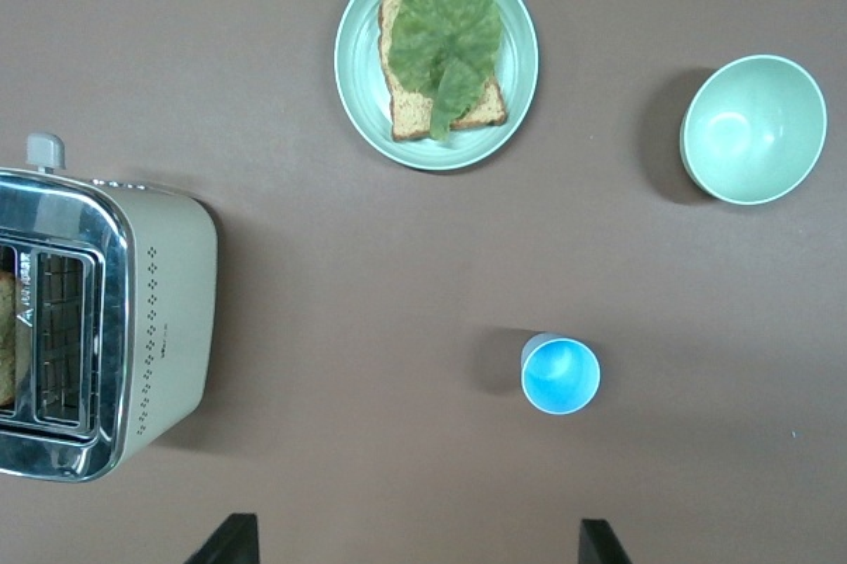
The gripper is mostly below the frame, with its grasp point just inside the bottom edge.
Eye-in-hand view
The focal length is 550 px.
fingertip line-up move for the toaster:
25.8 cm left / 10.3 cm up
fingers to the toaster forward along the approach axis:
26.3 cm
